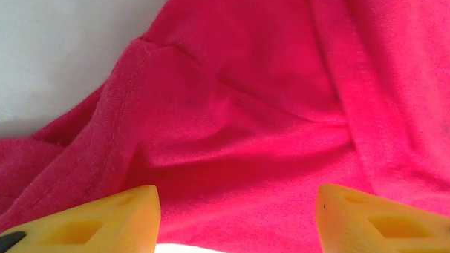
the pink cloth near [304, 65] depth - 0.116 m
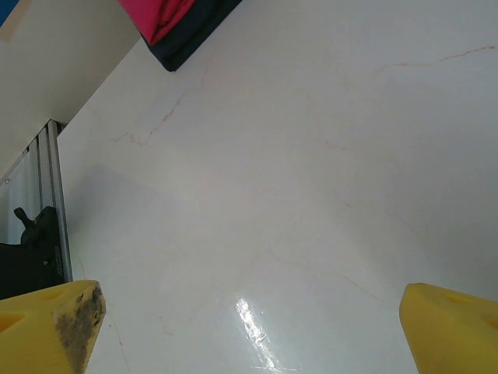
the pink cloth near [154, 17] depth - 0.334 m
